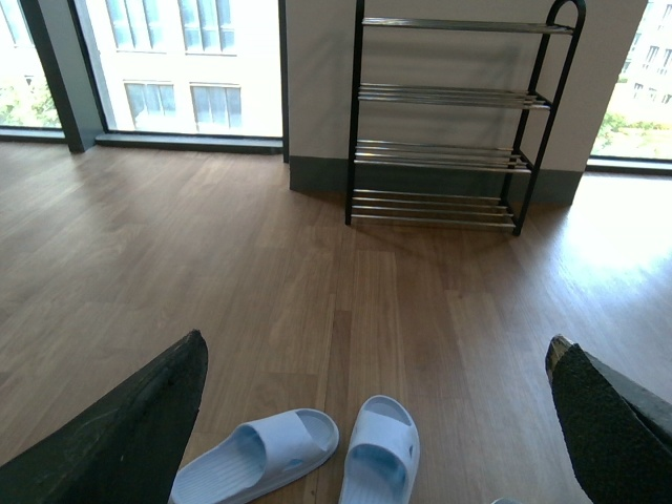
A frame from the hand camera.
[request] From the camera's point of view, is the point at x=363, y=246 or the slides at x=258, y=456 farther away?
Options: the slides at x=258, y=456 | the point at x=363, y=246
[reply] the point at x=363, y=246
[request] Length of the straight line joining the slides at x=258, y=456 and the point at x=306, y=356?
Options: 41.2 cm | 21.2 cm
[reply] 21.2 cm
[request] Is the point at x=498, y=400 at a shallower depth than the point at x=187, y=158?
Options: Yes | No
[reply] Yes
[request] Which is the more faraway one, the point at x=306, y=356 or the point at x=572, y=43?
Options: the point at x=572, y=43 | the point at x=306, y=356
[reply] the point at x=572, y=43
